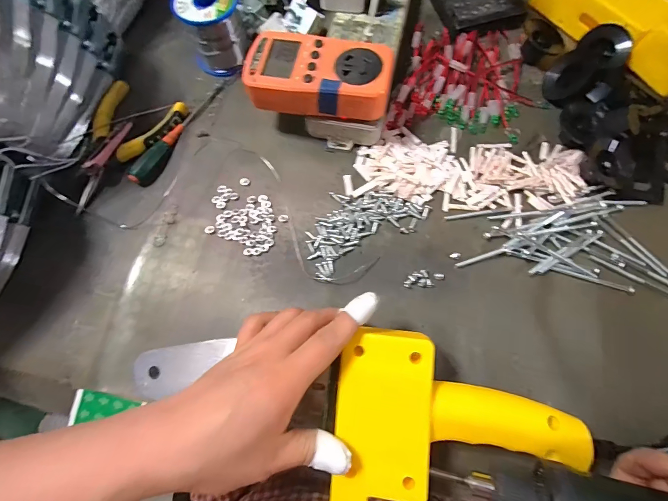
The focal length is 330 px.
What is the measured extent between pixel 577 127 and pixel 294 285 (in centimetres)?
31.2

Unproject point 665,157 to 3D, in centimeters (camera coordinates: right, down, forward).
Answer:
(31.9, -9.0, 31.6)

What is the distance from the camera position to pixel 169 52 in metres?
0.392

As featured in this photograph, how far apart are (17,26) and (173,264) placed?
0.228 metres

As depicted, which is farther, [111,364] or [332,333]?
[111,364]

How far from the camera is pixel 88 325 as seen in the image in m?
0.282

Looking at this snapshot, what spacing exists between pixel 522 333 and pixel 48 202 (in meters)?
0.451

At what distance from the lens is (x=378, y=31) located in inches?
13.53

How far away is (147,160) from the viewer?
1.069ft

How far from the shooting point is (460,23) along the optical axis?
1.226 ft

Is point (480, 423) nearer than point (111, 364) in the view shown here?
Yes

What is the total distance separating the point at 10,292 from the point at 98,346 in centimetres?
10.9

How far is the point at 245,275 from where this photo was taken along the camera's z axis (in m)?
0.292

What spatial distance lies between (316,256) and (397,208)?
88mm

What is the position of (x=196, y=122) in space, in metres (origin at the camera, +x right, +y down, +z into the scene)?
(-0.145, -0.135, 0.348)

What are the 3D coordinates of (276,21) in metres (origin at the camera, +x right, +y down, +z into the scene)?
(-0.061, -0.241, 0.345)

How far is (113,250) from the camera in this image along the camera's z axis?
301mm

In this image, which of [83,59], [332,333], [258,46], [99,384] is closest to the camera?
[332,333]

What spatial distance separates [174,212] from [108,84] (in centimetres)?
17.4

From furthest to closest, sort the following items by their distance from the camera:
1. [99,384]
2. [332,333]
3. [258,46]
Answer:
1. [258,46]
2. [99,384]
3. [332,333]

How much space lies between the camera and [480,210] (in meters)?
0.305

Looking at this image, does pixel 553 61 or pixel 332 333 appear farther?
pixel 553 61

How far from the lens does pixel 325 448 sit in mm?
198
